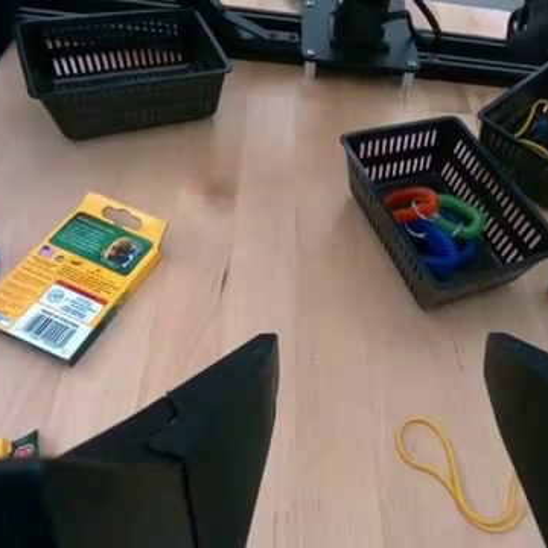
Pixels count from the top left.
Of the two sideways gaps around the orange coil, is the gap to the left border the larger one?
yes
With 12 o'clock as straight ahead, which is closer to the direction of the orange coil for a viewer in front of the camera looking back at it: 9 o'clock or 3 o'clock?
9 o'clock
